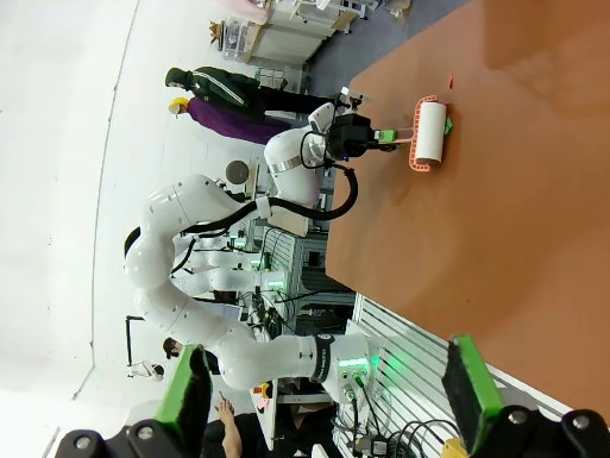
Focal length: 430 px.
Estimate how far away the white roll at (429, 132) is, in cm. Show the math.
Actual span ≈ 11.1 cm
Endpoints: (427, 163), (433, 102)
Span in pixels = √((433 - 427)² + (163 - 102)²) = 61 px
Depth = focal length × actual span / span in pixels = 430 × 11.1 / 61 = 78.2 cm
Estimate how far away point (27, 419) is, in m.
2.96
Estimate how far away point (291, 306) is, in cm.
209.2
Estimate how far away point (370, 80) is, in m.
1.18
